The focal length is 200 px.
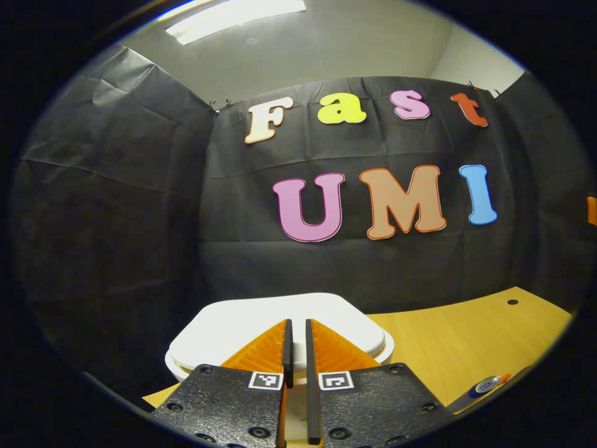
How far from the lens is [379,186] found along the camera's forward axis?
2.322ft

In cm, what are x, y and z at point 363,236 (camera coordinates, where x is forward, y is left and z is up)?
(72.8, -25.1, -5.6)

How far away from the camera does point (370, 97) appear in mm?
731

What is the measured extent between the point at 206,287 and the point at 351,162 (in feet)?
3.206

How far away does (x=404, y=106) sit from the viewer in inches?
26.16

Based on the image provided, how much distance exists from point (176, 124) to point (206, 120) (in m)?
0.299

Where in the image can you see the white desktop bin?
(252, 326)

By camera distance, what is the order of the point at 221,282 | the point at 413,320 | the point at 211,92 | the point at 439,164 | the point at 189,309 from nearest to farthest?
the point at 413,320
the point at 439,164
the point at 189,309
the point at 221,282
the point at 211,92

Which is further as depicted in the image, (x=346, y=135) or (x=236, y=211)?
(x=236, y=211)

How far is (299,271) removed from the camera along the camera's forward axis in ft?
2.617

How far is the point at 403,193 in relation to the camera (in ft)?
2.212

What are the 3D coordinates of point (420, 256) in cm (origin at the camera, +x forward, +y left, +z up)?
(64.6, -46.8, -14.0)

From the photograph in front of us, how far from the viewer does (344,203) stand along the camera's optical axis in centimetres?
75.5

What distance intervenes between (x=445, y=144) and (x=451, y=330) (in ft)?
2.615

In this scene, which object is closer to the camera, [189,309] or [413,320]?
[413,320]

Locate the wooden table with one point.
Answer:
(463, 336)

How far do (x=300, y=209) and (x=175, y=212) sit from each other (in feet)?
1.783

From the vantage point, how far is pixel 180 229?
2.487ft

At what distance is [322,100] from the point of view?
0.809 metres
